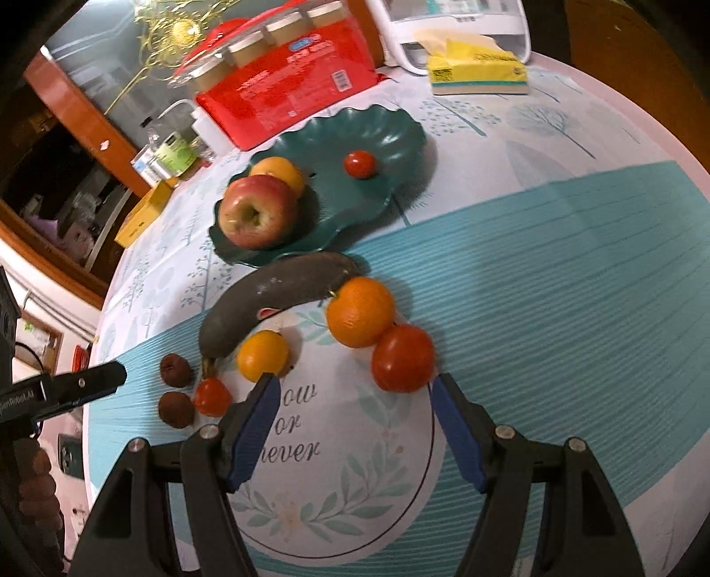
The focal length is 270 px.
Could you estimate how far the red tomato located at (x=403, y=357) is from the camera? Report lengths in millimeters. Return JSON.
=> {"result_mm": 125}
the red tomato located at (x=403, y=357) how wide
Report lengths in millimeters. Return JSON.
=> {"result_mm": 30}
distance the red tomato located at (x=403, y=357) and the dark green scalloped plate located at (x=336, y=201)
Report lengths in millimeters. Return JSON.
=> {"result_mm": 159}
